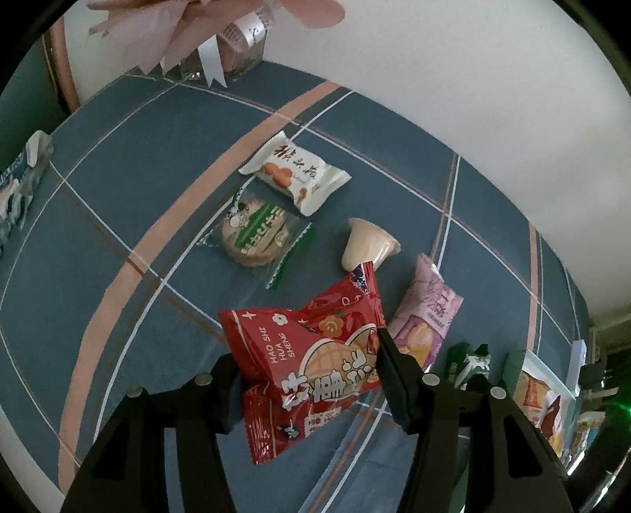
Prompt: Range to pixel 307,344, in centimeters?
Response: That's 9.0cm.

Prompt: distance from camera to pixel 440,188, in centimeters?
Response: I'd estimate 26.7cm.

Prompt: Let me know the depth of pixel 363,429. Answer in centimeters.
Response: 15.9cm, roughly.

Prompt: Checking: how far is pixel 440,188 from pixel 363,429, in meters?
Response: Best guess: 0.282m.

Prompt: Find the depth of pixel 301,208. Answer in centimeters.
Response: It's about 19.6cm away.

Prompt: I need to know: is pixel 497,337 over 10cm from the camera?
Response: yes

